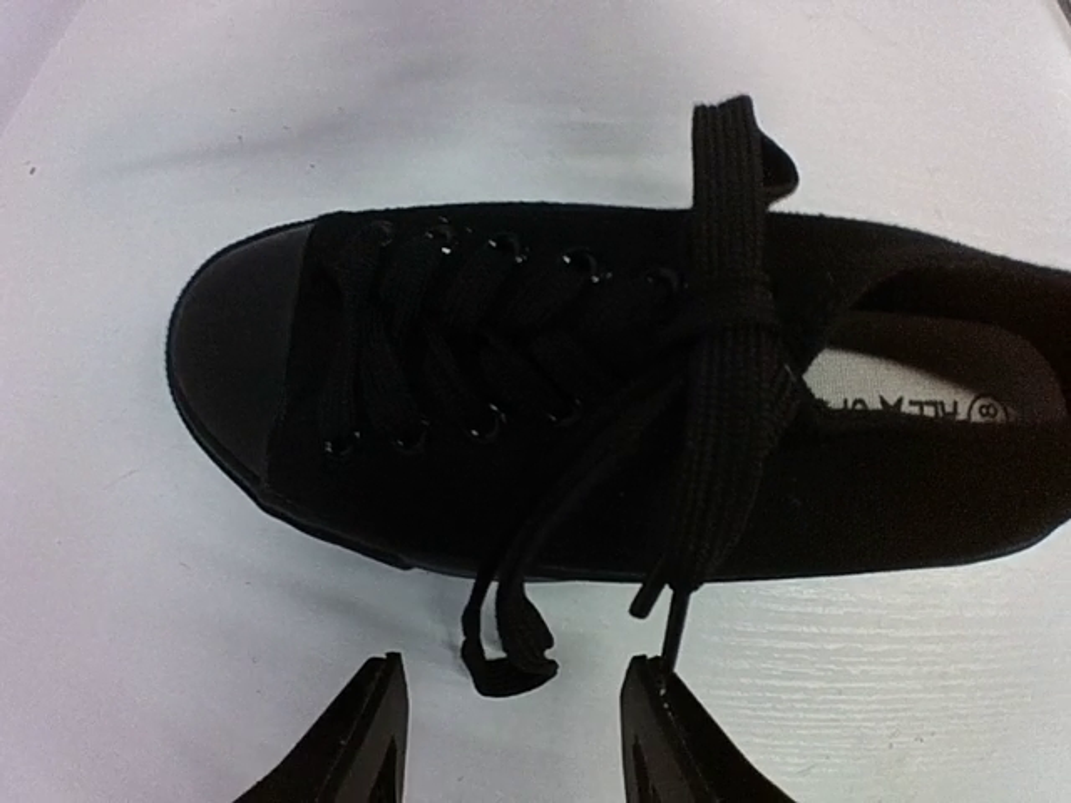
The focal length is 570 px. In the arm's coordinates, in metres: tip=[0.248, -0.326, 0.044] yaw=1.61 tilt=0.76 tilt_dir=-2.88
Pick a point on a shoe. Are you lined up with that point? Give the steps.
Shoe: pixel (723, 388)
Where the gripper would land if it went straight down: (555, 646)
Offset right in the image ≈ 0.034 m
Offset up in the image ≈ 0.046 m
Image right, in the arm's axes = (cos(yaw), sin(yaw)) = (cos(1.61), sin(1.61)) = (-0.039, 0.999)
Image up, in the arm's axes = (-sin(yaw), cos(yaw)) = (-0.999, -0.039)
Move = offset right × image right + offset up × image up = 0.034 × (-0.039, 0.999) + 0.046 × (-0.999, -0.039) = (-0.047, 0.032) m
Target = tip + move = (0.248, -0.326) + (-0.047, 0.032) = (0.201, -0.294) m
Length of the move = √((-0.047)² + 0.032²) = 0.057 m
Lined up (within 0.02 m)? 0.057 ≥ 0.02, so no
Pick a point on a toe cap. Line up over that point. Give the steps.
Toe cap: pixel (228, 338)
Where the gripper would land if it went straight down: (555, 646)
Offset right in the image ≈ -0.075 m
Offset up in the image ≈ 0.073 m
Image right, in the arm's axes = (cos(yaw), sin(yaw)) = (cos(1.61), sin(1.61)) = (-0.039, 0.999)
Image up, in the arm's axes = (-sin(yaw), cos(yaw)) = (-0.999, -0.039)
Move = offset right × image right + offset up × image up = -0.075 × (-0.039, 0.999) + 0.073 × (-0.999, -0.039) = (-0.070, -0.078) m
Target = tip + move = (0.248, -0.326) + (-0.070, -0.078) = (0.178, -0.404) m
Length of the move = √((-0.070)² + (-0.078)²) = 0.105 m
Already lined up (within 0.02 m)? 0.105 ≥ 0.02, so no
